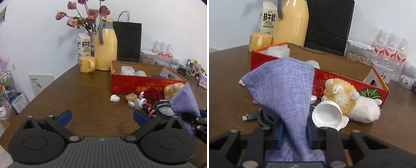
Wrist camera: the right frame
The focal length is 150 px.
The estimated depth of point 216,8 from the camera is 919 millimetres.
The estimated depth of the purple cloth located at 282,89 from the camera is 126 millimetres.
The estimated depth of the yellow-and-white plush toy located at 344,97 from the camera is 217 millimetres.
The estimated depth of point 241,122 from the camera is 213 millimetres.
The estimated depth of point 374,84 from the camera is 407 millimetres.
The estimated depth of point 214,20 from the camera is 955 millimetres.
